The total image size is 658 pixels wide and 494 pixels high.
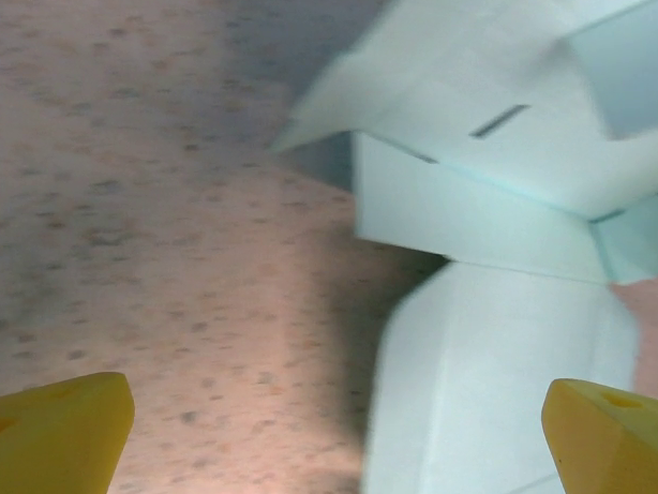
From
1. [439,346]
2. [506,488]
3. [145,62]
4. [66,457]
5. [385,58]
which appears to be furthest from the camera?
[506,488]

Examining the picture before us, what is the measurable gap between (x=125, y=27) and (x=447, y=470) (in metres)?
0.193

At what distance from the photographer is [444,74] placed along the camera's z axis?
4.58 inches

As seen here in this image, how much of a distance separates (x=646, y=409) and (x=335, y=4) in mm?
160

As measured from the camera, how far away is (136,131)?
0.411 feet

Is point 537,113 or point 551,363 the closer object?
point 537,113

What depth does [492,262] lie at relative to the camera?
172 millimetres

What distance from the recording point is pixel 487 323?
172mm

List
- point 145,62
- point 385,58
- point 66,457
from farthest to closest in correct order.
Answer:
point 145,62 > point 385,58 > point 66,457

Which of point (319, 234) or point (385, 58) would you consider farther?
point (319, 234)

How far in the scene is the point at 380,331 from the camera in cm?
17.0

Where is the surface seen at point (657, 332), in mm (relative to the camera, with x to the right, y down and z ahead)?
(233, 61, 292)

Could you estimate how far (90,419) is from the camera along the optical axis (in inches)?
3.16

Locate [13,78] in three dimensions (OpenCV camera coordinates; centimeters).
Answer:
(-8.4, -4.5, 11.0)

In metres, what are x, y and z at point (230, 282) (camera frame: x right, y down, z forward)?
(-0.033, 0.012, 0.140)

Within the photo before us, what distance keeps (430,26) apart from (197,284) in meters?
0.099

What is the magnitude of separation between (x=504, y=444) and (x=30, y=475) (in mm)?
184

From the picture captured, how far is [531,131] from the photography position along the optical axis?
14.9cm

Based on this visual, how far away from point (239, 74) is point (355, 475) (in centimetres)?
15.5

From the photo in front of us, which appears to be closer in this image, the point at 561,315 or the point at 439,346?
the point at 439,346

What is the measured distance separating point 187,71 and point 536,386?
0.202 m

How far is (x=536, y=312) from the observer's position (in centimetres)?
19.5

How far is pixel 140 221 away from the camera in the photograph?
126mm
